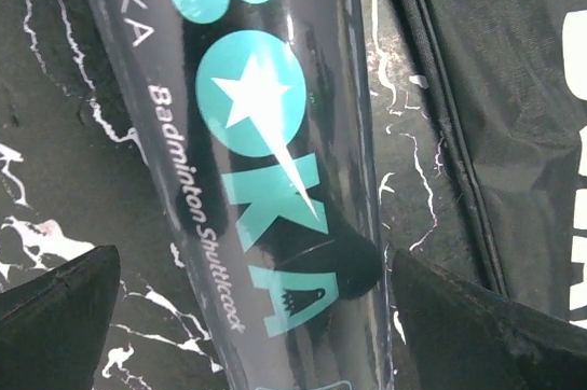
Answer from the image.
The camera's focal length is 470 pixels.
Q: Looking at this frame, how far are the fingertips from the tube in cm? Use a full sentence.
A: Right now, the tube is 7.9 centimeters from the gripper tips.
